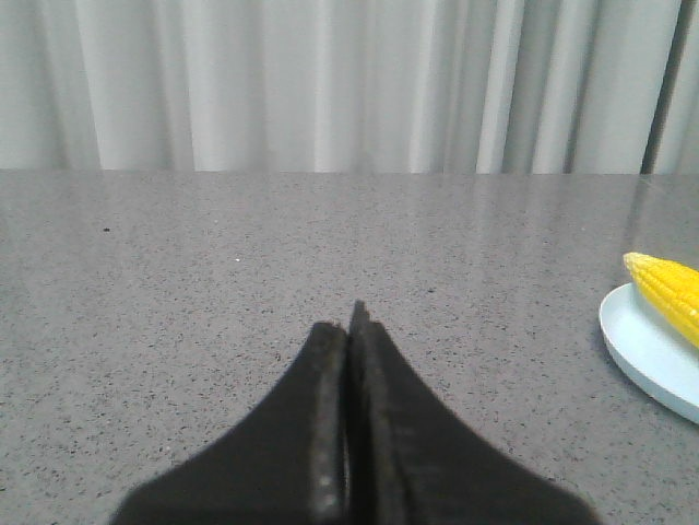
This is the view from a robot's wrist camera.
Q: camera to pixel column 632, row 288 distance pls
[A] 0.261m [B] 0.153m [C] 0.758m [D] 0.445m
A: [D]
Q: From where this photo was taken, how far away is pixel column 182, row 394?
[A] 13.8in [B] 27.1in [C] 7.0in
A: [A]
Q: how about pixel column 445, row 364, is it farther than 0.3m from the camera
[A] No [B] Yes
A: [B]
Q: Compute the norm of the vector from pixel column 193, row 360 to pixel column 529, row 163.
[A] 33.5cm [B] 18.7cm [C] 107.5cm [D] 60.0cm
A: [D]
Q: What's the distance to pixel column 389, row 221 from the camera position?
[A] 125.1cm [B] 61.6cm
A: [B]
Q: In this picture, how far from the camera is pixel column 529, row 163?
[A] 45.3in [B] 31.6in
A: [B]
